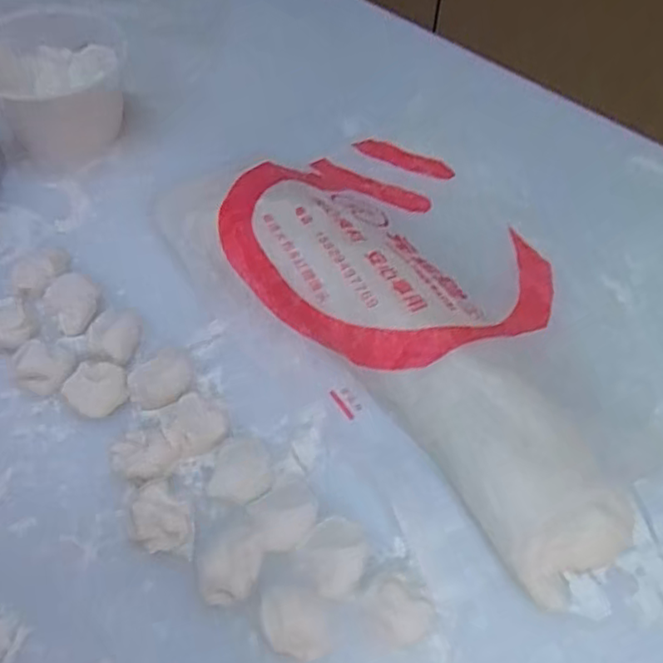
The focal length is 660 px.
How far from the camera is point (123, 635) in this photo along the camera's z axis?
39.4cm

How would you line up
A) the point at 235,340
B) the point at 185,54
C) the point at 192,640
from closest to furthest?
1. the point at 192,640
2. the point at 235,340
3. the point at 185,54

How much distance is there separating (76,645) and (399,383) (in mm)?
263

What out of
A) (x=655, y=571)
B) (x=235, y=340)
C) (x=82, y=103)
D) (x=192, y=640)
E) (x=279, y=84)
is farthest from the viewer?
(x=279, y=84)

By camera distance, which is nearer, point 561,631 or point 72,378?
point 561,631

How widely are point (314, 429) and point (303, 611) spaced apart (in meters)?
0.130

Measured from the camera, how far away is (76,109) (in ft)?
1.890

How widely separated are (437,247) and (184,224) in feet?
0.705

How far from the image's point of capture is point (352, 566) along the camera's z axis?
16.33 inches

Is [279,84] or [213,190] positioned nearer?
[213,190]

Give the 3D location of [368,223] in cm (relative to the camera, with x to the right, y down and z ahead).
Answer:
(3.1, -9.0, 55.4)

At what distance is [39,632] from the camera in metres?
0.392

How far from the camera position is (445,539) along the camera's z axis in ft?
1.420

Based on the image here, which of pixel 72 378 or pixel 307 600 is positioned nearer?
pixel 307 600

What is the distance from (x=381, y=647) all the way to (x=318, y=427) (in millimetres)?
154

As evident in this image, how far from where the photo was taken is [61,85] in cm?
68.7

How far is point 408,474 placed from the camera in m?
0.451

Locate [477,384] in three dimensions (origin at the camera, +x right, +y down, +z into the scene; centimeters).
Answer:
(9.9, 3.6, 45.2)

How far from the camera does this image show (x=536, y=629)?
40.7cm

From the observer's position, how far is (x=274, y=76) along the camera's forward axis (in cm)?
104.7

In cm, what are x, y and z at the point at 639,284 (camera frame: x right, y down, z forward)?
(27.1, -4.2, 58.4)

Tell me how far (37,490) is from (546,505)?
0.338 meters

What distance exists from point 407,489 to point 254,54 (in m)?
0.755
